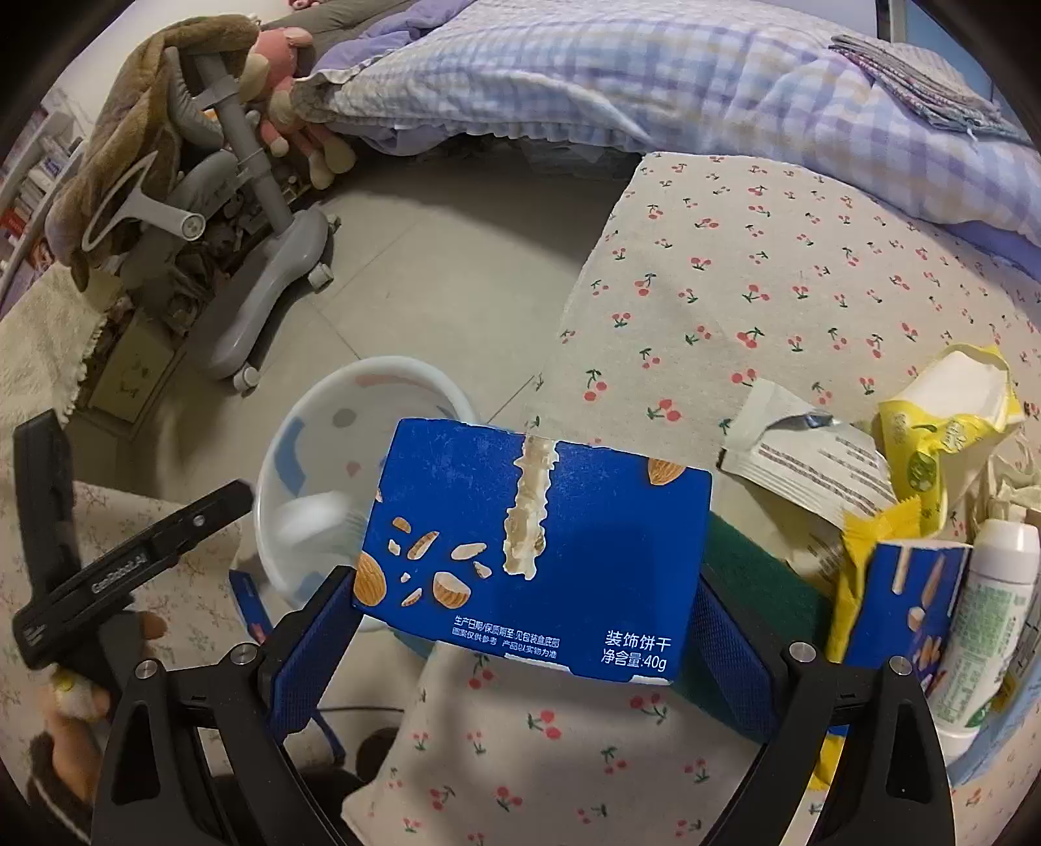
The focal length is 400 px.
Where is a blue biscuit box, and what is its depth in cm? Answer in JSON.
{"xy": [531, 554], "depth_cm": 9.4}
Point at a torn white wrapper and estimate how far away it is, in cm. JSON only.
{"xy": [807, 456], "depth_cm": 13.0}
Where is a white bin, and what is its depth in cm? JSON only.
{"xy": [313, 450], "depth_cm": 29.8}
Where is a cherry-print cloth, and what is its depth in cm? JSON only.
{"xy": [749, 274], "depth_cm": 19.8}
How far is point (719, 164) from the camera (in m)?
0.24
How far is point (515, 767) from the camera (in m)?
0.14
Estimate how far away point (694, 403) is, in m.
0.18
